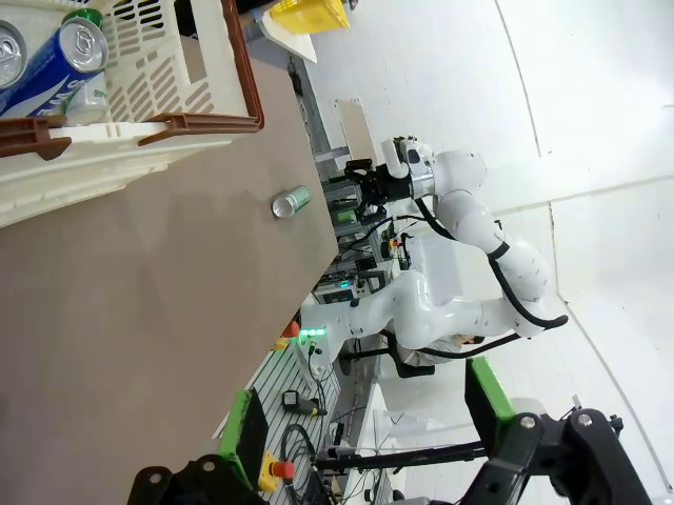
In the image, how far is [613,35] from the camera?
3.02 m

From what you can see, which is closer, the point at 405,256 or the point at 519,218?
the point at 405,256

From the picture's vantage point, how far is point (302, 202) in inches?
33.42

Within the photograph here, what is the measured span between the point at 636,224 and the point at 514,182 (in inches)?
68.77

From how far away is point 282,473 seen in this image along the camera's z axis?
69.6 cm

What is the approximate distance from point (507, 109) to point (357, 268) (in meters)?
2.68

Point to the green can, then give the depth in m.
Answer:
[291, 203], 0.797 m

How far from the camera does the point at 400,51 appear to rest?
402.3 cm

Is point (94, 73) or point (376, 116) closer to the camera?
point (94, 73)

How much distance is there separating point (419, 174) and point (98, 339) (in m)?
0.67

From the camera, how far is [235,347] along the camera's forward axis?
0.57 meters

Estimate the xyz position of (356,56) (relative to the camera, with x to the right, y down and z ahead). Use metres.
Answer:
(0.220, -2.480, 4.215)

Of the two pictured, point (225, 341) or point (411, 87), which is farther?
point (411, 87)

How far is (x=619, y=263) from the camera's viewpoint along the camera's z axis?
153.94 inches

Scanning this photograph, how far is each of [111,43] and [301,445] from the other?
1016mm

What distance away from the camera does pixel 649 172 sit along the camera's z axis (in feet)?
11.26

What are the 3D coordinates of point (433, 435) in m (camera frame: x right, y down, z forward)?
(0.310, 0.577, 1.131)

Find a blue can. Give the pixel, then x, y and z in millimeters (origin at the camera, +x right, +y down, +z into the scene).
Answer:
(46, 68), at (-210, -137, 191)

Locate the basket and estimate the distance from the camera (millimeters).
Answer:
(158, 132), 204 millimeters

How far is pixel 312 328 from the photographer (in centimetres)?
108.3
